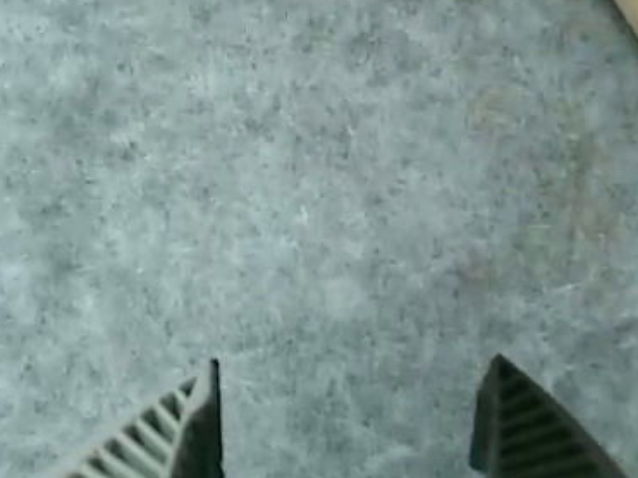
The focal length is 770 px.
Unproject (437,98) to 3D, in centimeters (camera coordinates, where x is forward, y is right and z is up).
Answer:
(18.9, 2.9, 3.4)

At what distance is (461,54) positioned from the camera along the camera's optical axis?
0.193m

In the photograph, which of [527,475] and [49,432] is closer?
[527,475]

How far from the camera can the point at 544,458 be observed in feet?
0.333

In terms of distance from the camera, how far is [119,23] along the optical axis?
193mm

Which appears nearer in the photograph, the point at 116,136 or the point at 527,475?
the point at 527,475

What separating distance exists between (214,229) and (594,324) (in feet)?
0.288

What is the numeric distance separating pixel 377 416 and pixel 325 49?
0.090 meters

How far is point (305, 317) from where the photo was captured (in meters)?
0.172

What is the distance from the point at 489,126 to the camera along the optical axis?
7.37 inches

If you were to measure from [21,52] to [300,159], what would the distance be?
0.241 ft

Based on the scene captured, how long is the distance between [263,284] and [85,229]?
43mm

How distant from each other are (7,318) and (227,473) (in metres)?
0.059

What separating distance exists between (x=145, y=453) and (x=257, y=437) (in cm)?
6.4

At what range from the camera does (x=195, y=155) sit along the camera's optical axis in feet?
0.600

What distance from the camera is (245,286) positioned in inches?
6.83

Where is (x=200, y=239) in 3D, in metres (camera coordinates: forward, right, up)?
(0.176, -0.027, 0.000)

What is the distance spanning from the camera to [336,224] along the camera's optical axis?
179mm

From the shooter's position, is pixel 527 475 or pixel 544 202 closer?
pixel 527 475

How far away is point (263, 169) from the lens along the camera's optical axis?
18.2 cm

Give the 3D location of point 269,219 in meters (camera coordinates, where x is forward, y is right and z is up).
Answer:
(0.179, -0.012, 0.005)
